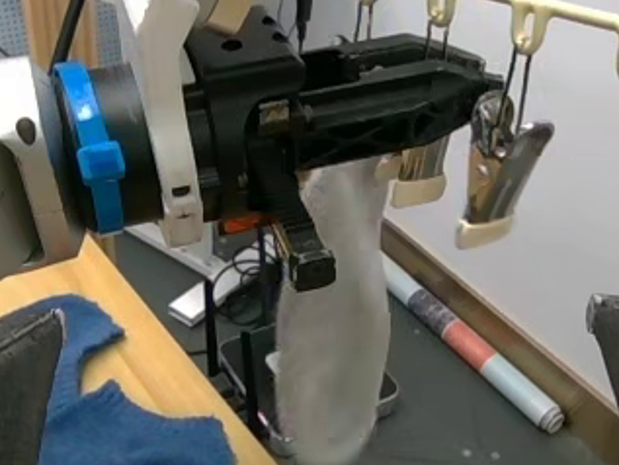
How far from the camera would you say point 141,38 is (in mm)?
192

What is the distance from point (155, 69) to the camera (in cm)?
19.6

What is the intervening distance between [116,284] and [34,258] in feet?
0.846

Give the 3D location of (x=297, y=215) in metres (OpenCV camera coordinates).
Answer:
(-0.004, -0.005, 0.224)

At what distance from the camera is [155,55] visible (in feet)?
0.639

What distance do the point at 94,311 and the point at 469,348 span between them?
1002mm

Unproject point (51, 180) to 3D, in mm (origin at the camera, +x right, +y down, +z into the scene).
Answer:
(-69, -14, 202)

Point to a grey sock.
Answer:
[332, 294]

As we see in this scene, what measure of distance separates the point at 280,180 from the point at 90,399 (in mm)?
224

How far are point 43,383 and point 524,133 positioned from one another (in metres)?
0.182

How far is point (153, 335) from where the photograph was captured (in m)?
0.439

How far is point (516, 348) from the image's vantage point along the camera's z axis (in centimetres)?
131.8

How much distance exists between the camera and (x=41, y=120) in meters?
0.198

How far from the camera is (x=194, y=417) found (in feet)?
1.273

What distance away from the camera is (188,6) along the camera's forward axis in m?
0.191
